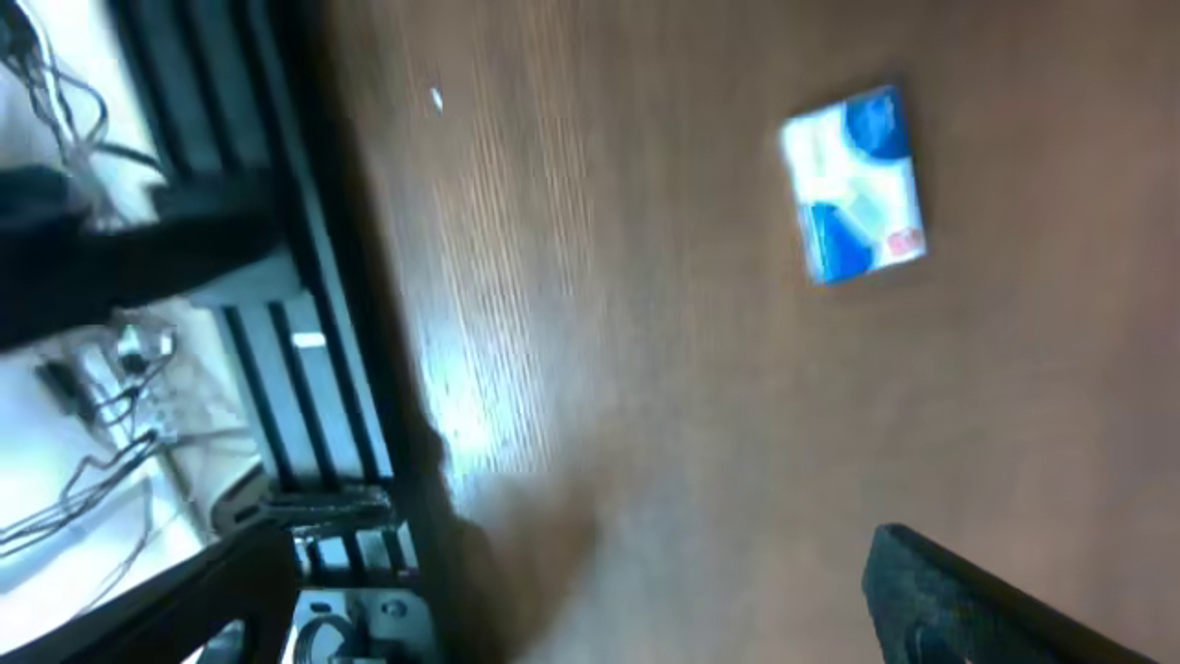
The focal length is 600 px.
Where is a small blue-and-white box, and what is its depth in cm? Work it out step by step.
Location: (845, 141)
Endpoints: (836, 103), (874, 269)
Span in the image = sqrt((874 - 836)**2 + (269 - 103)**2) = 170 px
Physical span ~ 5.2 cm
Depth = focal length * physical span / span in the image = 600 * 5.2 / 170 = 18.4 cm
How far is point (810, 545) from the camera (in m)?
0.243
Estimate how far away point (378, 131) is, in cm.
21.5
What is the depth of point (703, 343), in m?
0.222
